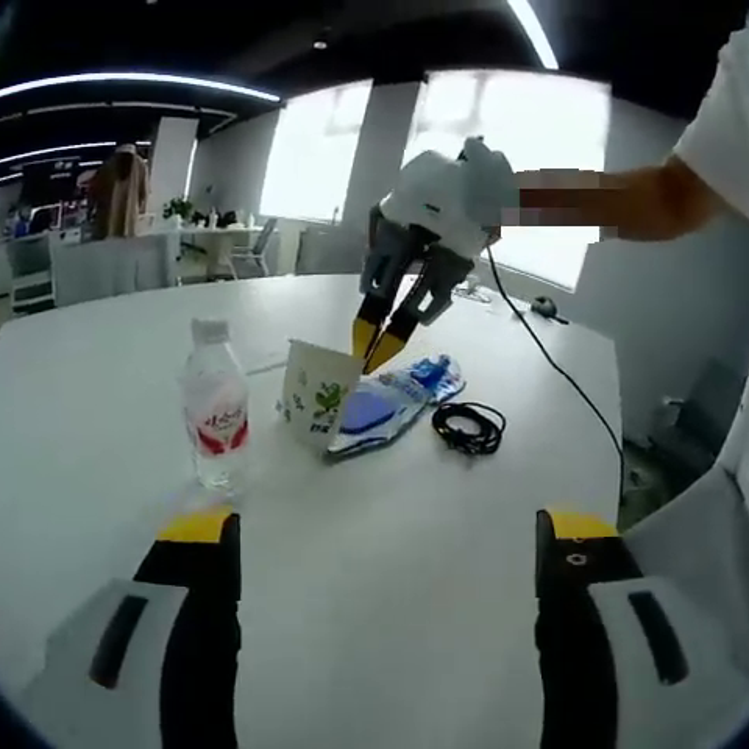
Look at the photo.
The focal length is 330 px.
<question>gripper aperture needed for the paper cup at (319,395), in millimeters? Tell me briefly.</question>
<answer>The real-world width of the paper cup at (319,395) is close to 51 mm.</answer>
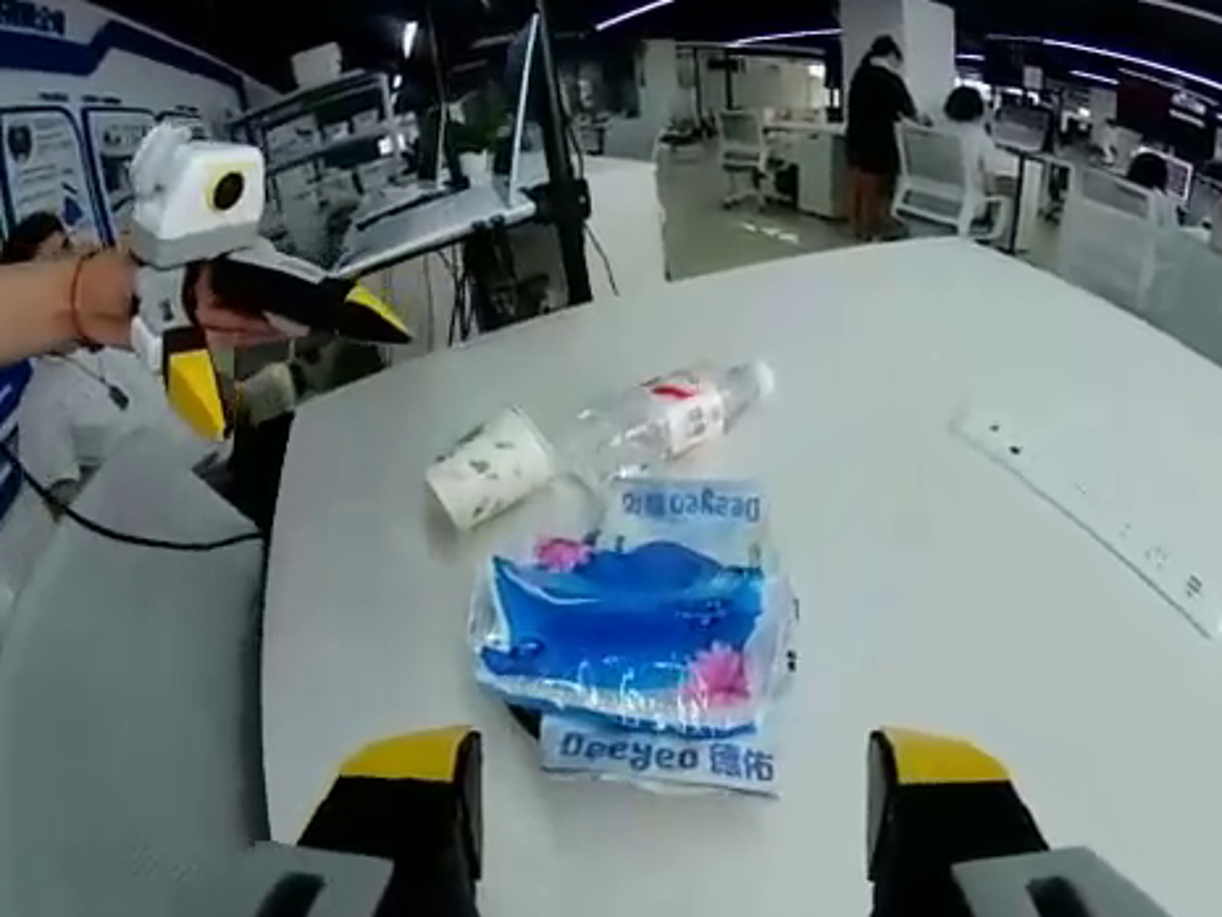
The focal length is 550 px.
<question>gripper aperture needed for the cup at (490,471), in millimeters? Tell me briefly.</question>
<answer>The real-world width of the cup at (490,471) is close to 59 mm.</answer>
